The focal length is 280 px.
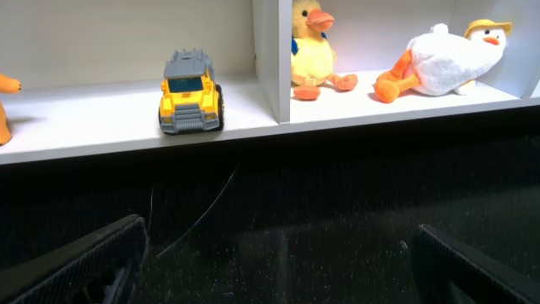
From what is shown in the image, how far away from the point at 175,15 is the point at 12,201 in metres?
0.330

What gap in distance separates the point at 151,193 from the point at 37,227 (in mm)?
128

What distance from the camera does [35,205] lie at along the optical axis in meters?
0.340

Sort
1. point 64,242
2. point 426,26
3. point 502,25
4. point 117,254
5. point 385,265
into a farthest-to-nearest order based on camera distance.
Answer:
point 426,26 → point 502,25 → point 64,242 → point 385,265 → point 117,254

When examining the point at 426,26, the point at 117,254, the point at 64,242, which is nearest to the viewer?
the point at 117,254

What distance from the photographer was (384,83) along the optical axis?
340 mm

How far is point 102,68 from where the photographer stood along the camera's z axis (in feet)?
1.350

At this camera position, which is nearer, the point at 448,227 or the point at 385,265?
the point at 385,265

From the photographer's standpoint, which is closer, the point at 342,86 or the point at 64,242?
the point at 64,242

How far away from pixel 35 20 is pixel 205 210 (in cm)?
35.0

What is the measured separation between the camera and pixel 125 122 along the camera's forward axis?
0.313m

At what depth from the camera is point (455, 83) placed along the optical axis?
344 mm

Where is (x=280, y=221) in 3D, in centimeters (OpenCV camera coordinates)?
(1.1, 7.8, 31.2)

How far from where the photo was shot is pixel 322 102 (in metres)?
0.344

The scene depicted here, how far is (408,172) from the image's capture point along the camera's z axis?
1.245 feet

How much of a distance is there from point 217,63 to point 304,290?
13.59 inches

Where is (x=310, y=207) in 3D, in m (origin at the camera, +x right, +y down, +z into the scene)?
(0.048, 0.065, 0.330)

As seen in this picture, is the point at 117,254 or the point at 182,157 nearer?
the point at 117,254

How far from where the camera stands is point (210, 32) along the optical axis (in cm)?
41.2

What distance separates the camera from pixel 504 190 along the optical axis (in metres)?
0.348

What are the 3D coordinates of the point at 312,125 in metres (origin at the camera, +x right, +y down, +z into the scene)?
(0.047, -0.030, 0.308)

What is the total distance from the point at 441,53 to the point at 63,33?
1.634 feet

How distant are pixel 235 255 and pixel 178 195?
121 mm
